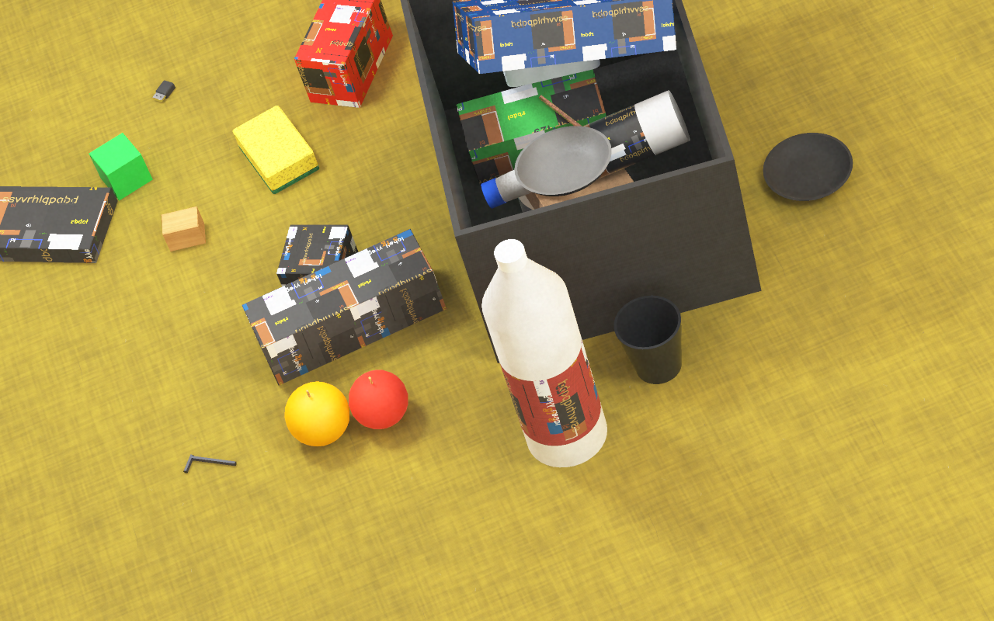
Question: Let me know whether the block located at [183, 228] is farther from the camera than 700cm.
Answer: No

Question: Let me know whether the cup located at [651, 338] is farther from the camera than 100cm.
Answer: Yes

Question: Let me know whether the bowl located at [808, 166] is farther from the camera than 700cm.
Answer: No

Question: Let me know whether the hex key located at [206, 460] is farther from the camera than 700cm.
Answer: No

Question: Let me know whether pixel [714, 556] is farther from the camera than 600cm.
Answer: No

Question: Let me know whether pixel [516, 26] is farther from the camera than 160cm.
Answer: Yes

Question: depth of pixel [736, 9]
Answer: Approximately 325cm

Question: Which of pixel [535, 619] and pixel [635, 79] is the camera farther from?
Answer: Pixel [635, 79]

